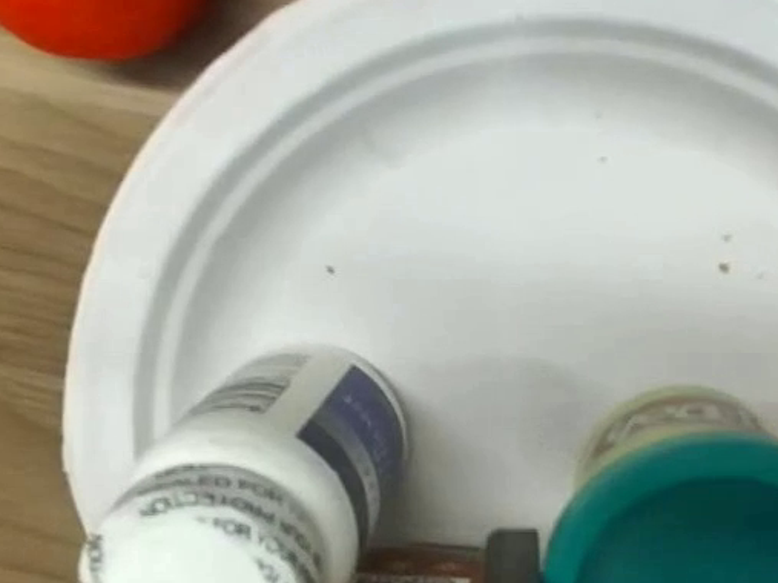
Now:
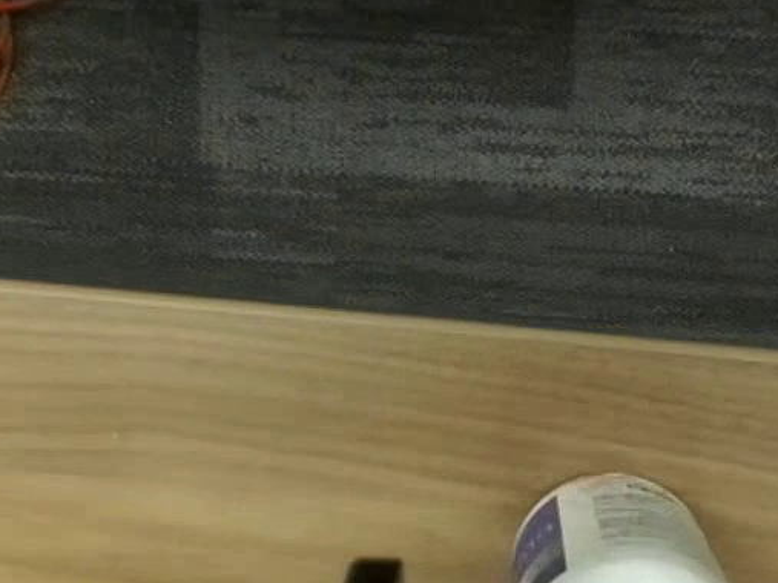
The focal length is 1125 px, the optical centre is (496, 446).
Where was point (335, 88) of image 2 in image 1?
out of view
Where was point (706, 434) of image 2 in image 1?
out of view
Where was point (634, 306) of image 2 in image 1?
out of view
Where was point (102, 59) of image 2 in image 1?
out of view
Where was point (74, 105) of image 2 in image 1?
out of view
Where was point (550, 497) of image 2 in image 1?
out of view
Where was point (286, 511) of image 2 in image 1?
out of view
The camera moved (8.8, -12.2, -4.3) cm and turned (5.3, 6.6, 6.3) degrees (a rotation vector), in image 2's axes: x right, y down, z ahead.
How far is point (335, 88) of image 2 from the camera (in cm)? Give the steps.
Same point in image 1: out of view, so can't triangulate
Estimated depth ≈ 137.1 cm
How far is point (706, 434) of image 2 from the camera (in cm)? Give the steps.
Same point in image 1: out of view, so can't triangulate
Estimated depth ≈ 26.3 cm
